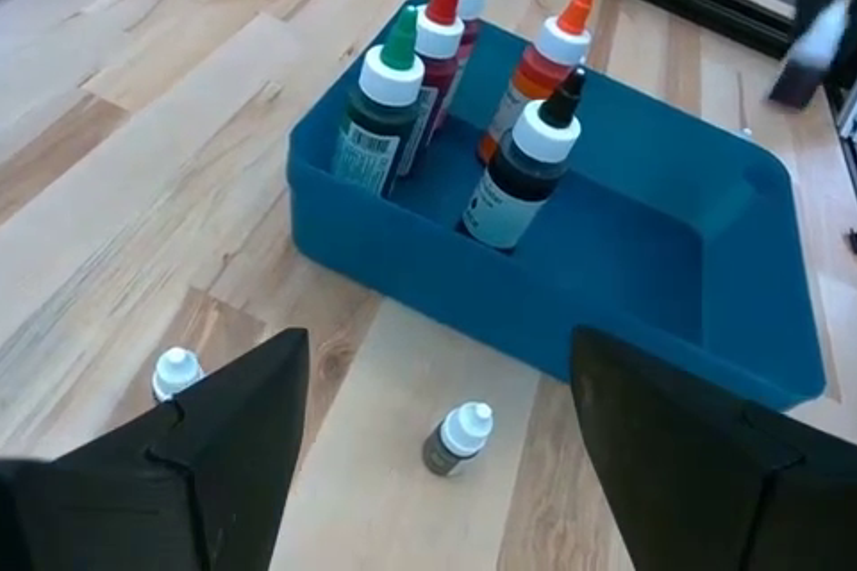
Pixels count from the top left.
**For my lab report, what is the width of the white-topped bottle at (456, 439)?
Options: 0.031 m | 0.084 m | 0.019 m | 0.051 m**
0.019 m

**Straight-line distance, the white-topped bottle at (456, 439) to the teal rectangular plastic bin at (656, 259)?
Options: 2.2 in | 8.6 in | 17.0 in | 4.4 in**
8.6 in

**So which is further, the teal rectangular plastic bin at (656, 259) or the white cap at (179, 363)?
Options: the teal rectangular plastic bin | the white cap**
the teal rectangular plastic bin

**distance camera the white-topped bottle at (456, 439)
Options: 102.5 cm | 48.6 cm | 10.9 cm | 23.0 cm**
23.0 cm

